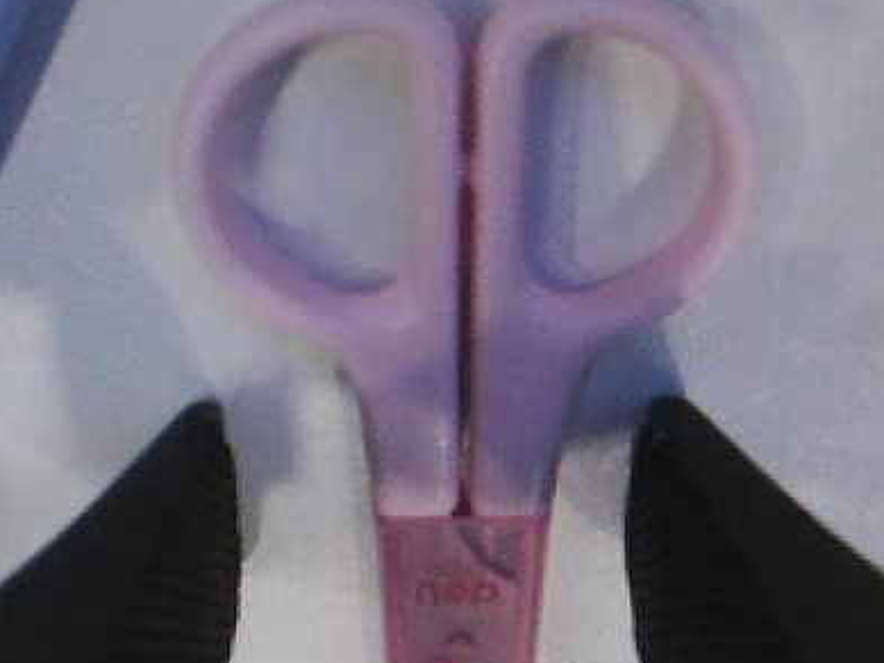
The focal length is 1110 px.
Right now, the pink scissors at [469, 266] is 2 centimetres from the gripper tips.
